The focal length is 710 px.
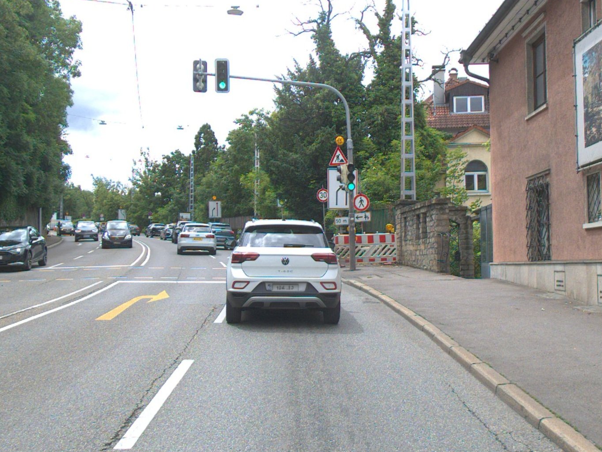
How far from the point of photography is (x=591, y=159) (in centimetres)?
1207

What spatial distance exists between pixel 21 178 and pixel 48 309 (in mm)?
25000

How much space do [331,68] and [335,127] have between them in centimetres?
374

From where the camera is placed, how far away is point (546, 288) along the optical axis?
46.4 feet

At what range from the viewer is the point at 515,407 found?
242 inches

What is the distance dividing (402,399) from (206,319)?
5.70 meters

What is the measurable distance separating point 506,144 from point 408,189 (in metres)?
13.0

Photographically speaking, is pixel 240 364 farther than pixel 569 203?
No

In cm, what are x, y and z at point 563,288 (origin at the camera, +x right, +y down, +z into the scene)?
(492, 112, 1330)

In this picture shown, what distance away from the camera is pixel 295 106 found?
34899 millimetres

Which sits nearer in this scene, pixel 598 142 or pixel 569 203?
pixel 598 142

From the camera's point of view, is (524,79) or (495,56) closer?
(524,79)

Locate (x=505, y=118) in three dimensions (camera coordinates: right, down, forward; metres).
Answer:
(4.93, -2.46, 17.12)

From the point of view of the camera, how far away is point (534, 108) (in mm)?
15364

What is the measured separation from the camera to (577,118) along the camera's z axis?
12772 mm

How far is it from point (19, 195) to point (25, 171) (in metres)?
2.34

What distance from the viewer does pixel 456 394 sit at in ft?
22.7

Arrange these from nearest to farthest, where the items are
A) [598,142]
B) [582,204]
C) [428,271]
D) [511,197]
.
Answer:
[598,142] → [582,204] → [511,197] → [428,271]

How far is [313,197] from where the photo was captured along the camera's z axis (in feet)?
115

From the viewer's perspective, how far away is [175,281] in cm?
1914

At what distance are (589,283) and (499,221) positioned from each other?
18.6 feet

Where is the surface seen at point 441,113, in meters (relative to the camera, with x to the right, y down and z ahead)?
(8.19, -6.25, 41.63)

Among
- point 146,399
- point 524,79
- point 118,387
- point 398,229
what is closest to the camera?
point 146,399
